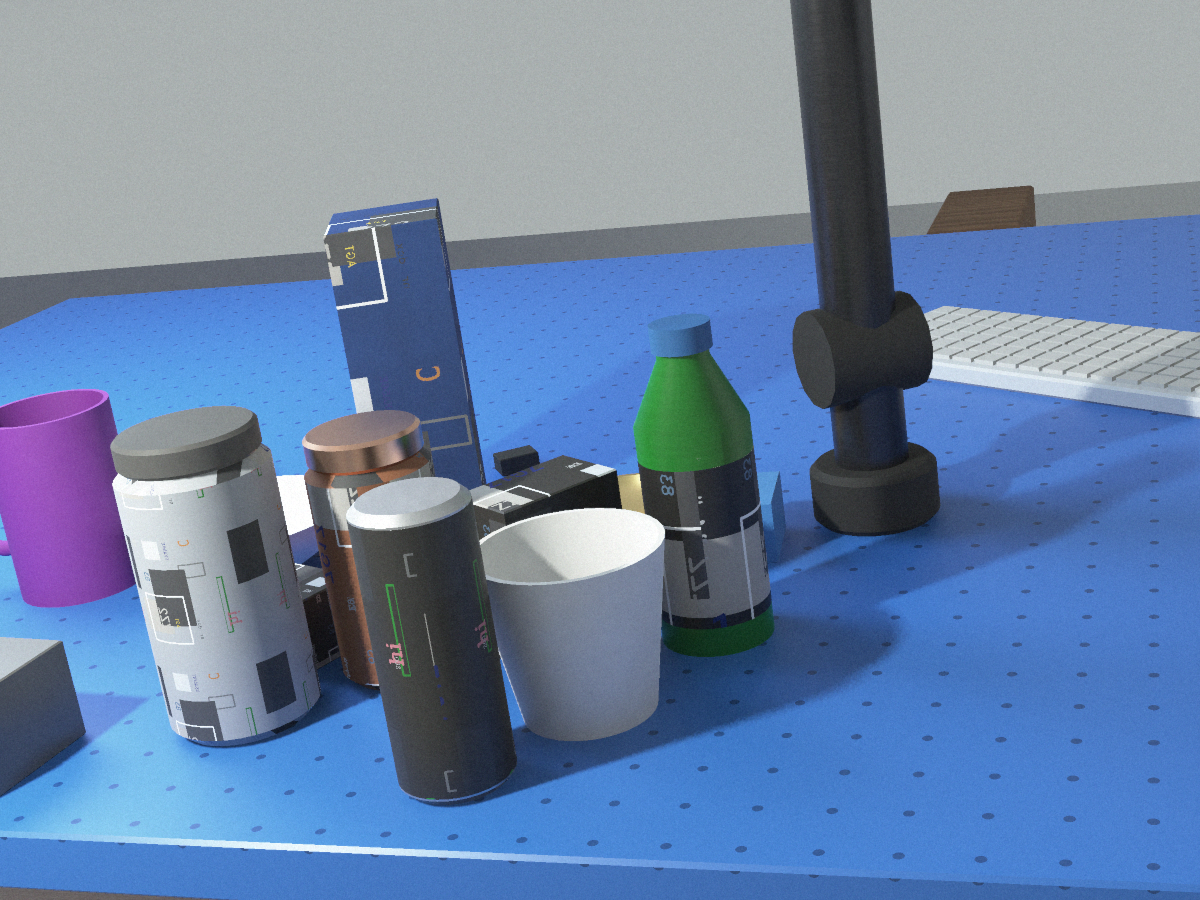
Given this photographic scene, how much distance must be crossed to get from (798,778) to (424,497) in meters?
0.195

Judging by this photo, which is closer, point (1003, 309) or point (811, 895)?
point (811, 895)

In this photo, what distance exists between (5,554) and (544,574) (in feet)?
1.386

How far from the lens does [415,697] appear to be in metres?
0.713

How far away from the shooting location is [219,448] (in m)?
0.776

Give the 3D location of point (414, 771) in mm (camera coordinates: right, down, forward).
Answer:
(-79, 137, 728)

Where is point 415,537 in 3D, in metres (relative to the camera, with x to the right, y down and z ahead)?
(-0.075, 0.035, 0.691)

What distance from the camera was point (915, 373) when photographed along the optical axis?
3.089 feet

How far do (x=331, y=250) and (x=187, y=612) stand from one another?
0.913 feet

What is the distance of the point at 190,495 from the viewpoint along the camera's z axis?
772 mm

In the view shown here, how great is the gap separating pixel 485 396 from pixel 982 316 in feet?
1.279

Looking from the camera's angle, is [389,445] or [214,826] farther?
[389,445]

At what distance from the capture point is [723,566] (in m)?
0.821

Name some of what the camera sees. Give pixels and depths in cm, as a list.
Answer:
- keyboard [1068, 359]: 116.5 cm
- box [405, 327]: 100.5 cm

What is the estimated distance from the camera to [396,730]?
2.385 feet

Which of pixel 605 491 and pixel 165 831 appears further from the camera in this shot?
pixel 605 491

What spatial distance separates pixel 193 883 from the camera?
0.741 metres

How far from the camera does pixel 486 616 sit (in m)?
0.721
